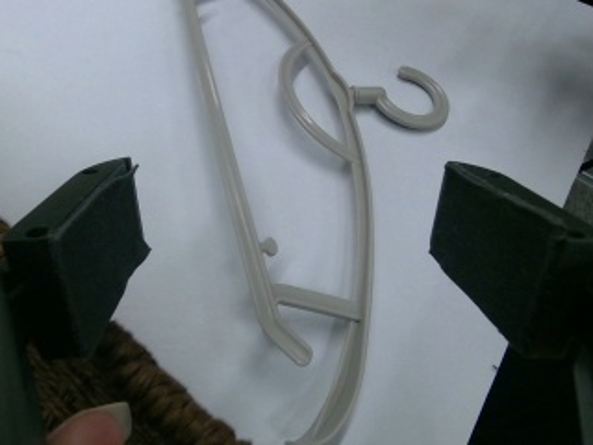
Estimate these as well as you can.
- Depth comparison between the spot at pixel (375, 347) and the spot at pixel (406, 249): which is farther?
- The spot at pixel (406, 249)
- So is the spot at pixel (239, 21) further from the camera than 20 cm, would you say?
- Yes
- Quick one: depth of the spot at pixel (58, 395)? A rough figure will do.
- Around 18 cm
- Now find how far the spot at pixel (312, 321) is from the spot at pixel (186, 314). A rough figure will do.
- Around 7 cm
